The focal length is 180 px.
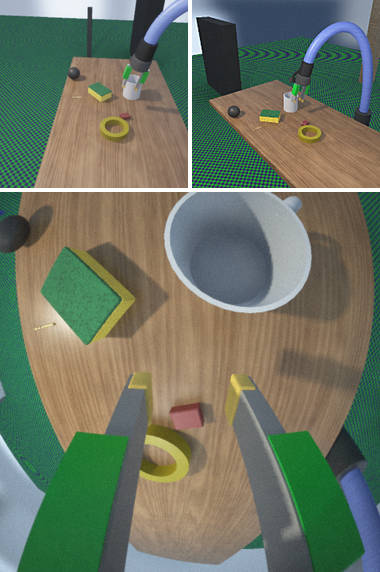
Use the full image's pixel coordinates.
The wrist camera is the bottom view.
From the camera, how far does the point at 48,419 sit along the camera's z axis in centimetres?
161.4

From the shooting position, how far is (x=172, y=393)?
220 millimetres

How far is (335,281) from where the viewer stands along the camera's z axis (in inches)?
5.29

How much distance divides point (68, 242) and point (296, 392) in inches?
13.73

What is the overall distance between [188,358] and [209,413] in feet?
0.251

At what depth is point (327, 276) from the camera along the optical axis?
0.135 m

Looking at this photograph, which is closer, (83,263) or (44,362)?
(83,263)

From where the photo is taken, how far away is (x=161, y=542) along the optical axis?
0.546 meters

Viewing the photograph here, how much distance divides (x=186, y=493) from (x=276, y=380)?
0.911 feet

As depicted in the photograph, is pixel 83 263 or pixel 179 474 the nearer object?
pixel 83 263

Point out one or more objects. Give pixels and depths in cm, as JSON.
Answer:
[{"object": "mug", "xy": [239, 248], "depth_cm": 13.8}, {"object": "block", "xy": [187, 416], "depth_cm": 21.2}, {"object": "sponge", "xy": [85, 295], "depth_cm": 14.2}, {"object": "ball", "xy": [18, 242], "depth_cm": 11.4}]

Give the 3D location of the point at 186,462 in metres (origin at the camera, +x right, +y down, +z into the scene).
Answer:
(-0.003, 0.114, 0.238)

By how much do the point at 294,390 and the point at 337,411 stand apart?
0.304ft

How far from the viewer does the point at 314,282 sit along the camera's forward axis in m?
0.141

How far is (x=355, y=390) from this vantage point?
0.181 metres

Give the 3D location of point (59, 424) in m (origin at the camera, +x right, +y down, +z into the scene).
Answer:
(-0.263, 0.088, 0.290)

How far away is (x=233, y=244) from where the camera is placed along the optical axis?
0.449 feet

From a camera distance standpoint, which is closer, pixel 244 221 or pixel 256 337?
pixel 244 221
